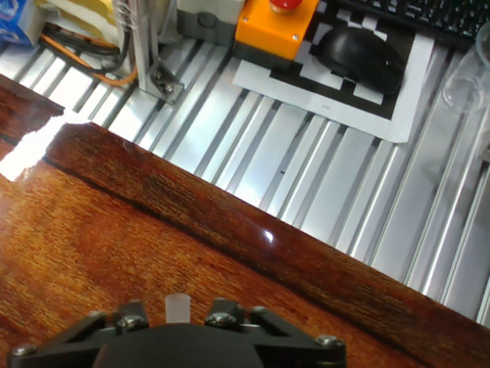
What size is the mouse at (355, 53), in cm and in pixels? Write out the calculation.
Physical size ~ 10.2 cm
Edge pixels: (321, 39), (403, 73)
Size in pixels = sqrt((403 - 321)**2 + (73 - 39)**2) = 89 px
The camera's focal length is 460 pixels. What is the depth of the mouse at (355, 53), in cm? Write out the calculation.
Distance from the camera = focal length * physical size / size in pixels = 460 * 10.2 / 89 = 52.7 cm
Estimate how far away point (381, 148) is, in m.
0.527
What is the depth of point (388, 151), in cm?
52.6
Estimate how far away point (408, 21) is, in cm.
57.1
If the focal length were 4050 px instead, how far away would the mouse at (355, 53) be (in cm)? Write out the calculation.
Distance from the camera = focal length * physical size / size in pixels = 4050 * 10.2 / 89 = 464.2 cm
